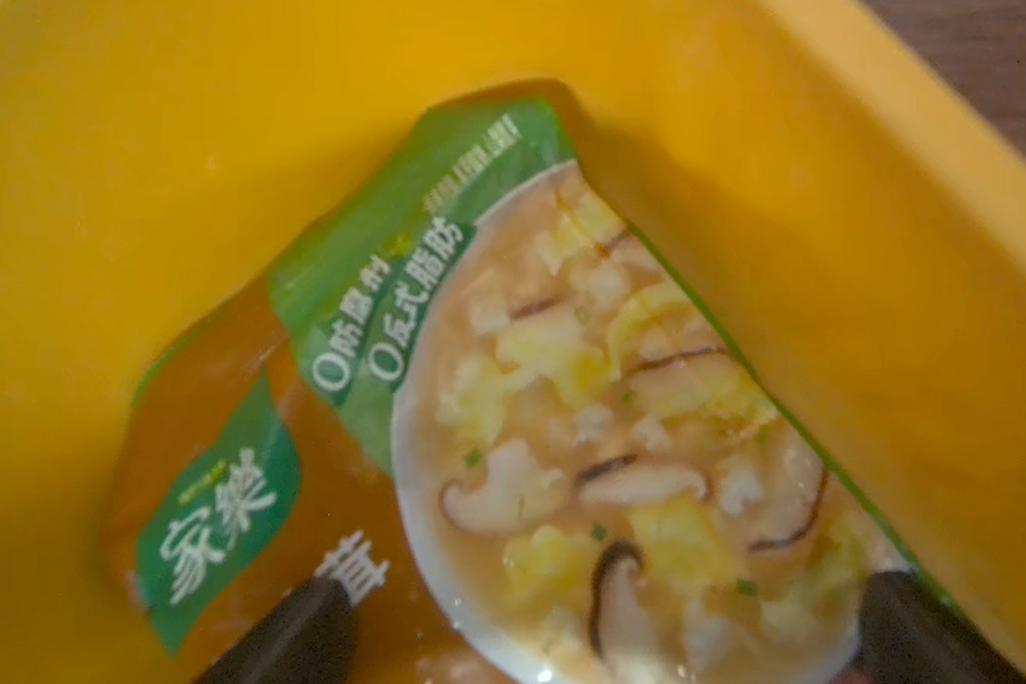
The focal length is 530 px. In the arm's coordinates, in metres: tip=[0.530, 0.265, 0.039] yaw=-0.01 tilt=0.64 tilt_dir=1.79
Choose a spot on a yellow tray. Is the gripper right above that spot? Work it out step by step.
Yellow tray: pixel (139, 100)
Where the gripper would land: (579, 587)
Error right in the image ~ -0.065 m
Error up in the image ~ 0.073 m
Image right, in the arm's axes = (cos(yaw), sin(yaw)) = (cos(-0.01), sin(-0.01)) = (1.000, -0.010)
Image up, in the arm's axes = (-sin(yaw), cos(yaw)) = (0.010, 1.000)
Move = error right * image right + error up * image up = -0.065 * (1.000, -0.010) + 0.073 * (0.010, 1.000) = (-0.064, 0.074) m
Goal = tip + move = (0.530, 0.265) + (-0.064, 0.074) = (0.466, 0.339) m
Distance to move = sqrt((-0.064)**2 + 0.074**2) = 0.098 m
Lined up (within 0.02 m)? 0.098 >= 0.02, so no
